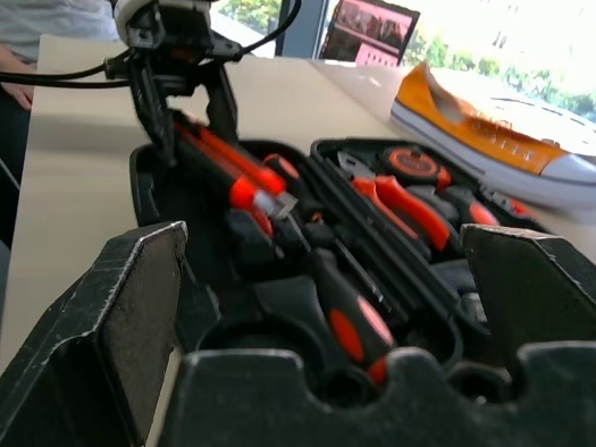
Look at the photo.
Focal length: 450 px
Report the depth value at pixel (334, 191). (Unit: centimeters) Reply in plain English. The z-distance from the camera to pixel (334, 191) is 32.3 cm.
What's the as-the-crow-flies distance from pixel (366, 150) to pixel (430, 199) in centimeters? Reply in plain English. The real-world distance between pixel (366, 150) and pixel (430, 199) is approximately 8.7 cm.
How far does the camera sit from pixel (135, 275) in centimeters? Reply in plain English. Relative to the camera, pixel (135, 275) sits at a depth of 7.0 cm.
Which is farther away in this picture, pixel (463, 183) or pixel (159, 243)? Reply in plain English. Of pixel (463, 183) and pixel (159, 243), the one sitting further away is pixel (463, 183).
